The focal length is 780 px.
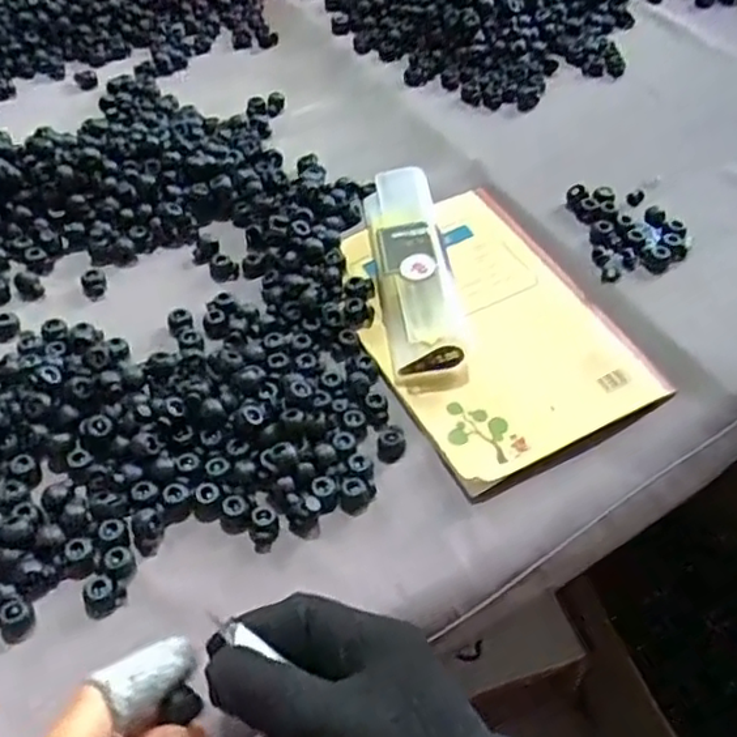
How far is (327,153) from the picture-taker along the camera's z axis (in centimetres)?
63.9

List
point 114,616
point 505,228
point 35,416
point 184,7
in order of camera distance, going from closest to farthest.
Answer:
point 114,616
point 35,416
point 505,228
point 184,7

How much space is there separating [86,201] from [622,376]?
0.378m

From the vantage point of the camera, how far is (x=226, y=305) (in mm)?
501

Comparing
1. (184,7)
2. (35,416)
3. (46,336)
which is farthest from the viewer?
(184,7)

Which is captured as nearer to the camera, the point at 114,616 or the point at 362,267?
the point at 114,616

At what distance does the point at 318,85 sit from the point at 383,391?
0.345m

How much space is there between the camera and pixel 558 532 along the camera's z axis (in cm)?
41.5

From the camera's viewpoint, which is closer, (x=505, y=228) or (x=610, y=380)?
(x=610, y=380)

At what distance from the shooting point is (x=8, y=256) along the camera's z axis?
1.722 ft

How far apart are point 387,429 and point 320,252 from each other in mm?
140

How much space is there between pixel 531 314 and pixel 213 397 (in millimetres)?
208

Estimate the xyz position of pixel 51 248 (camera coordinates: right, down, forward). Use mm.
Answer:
(-216, -82, 534)

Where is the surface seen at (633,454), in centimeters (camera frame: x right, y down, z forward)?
(15.1, 4.9, 44.5)

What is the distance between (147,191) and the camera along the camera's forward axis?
557 mm

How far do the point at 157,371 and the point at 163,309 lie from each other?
70mm

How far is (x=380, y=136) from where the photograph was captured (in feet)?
2.107

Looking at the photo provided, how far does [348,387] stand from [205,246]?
16.3 centimetres

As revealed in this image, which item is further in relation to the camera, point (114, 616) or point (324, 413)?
point (324, 413)

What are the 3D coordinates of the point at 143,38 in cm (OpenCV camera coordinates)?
(-20.8, -30.5, 72.2)

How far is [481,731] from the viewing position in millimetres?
287

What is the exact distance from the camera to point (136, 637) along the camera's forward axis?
36.6cm

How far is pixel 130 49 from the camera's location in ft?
2.340
